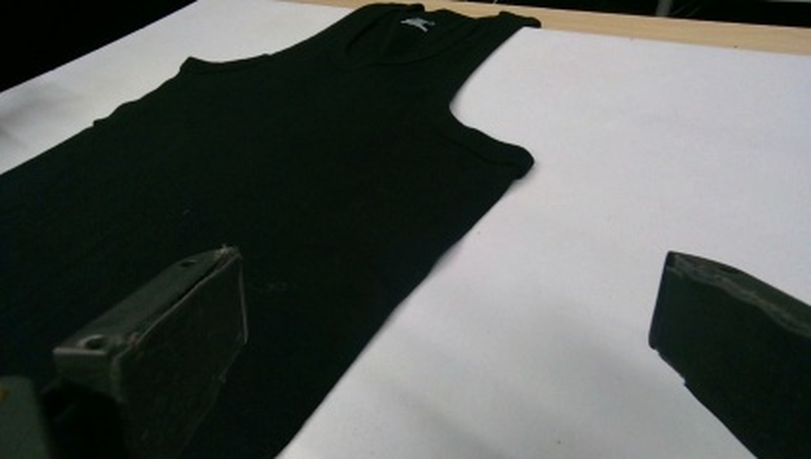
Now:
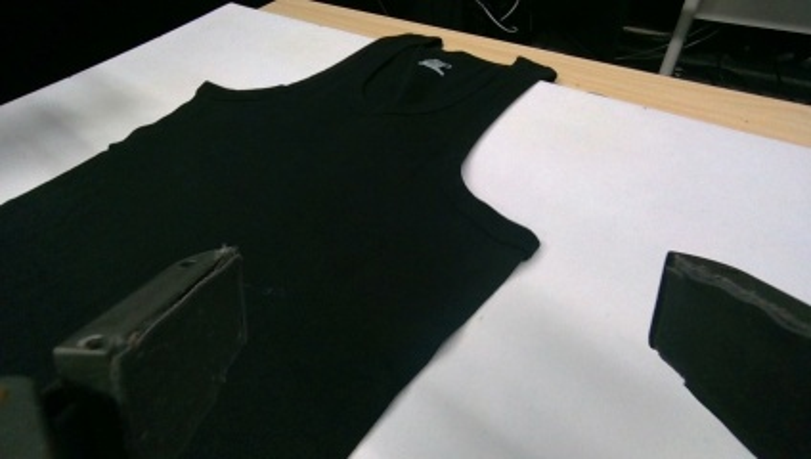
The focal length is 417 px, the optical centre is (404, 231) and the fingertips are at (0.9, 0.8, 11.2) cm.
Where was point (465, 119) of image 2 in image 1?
[451, 63]
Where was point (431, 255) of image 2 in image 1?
[423, 180]
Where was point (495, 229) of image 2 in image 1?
[488, 151]
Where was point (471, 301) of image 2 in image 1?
[467, 218]
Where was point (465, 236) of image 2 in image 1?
[457, 160]
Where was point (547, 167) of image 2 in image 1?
[537, 95]
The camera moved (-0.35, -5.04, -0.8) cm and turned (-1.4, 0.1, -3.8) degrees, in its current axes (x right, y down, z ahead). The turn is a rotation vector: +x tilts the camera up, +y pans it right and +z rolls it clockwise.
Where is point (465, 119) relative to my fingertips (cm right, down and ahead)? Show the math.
Same point in image 1: (451, 63)
Lens distortion: small
With the camera's turn undone = (451, 63) rotated by (1.4, -0.1, 3.8) degrees = (462, 55)
Parallax in y = 55 - 119 = -64 px
Pixels from centre = 55 - 231 = -176 px
Depth = (focal length * move down - pixels from centre * move ahead) / parallax = (417 * (-5.04) - (-176) * (-0.8)) / (-64) = (-2101.68 - 140.8) / (-64) = -2242.48 / (-64) = 35.0 cm
Right of the camera = (x - centre x) * depth / focal length = (465 - 404) * 35.0 / 417 = 5.1 cm
Down from the camera = (y - centre y) * depth / focal length = (119 - 231) * 35.0 / 417 = -9.4 cm
Offset = (right, down, depth) - fingertips = (5.1, -9.4, 35.0) - (0.9, 0.8, 11.2) = (4.2, -10.2, 23.8) cm
Would the fingertips close on that exact spot? no
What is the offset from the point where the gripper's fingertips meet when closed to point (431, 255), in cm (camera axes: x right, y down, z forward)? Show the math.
Same point in image 1: (423, 180)
Lens distortion: small
With the camera's turn undone = (423, 180) rotated by (1.4, -0.1, 3.8) degrees = (426, 171)
Parallax in y = 171 - 255 = -84 px
Pixels from centre = 171 - 231 = -60 px
Depth = (focal length * move down - pixels from centre * move ahead) / parallax = (417 * (-5.04) - (-60) * (-0.8)) / (-84) = (-2101.68 - 48) / (-84) = -2149.68 / (-84) = 25.6 cm
Right of the camera = (x - centre x) * depth / focal length = (431 - 404) * 25.6 / 417 = 1.7 cm
Down from the camera = (y - centre y) * depth / focal length = (255 - 231) * 25.6 / 417 = 1.5 cm
Offset = (right, down, depth) - fingertips = (1.7, 1.5, 25.6) - (0.9, 0.8, 11.2) = (0.8, 0.7, 14.4) cm
Would the fingertips close on that exact spot? no
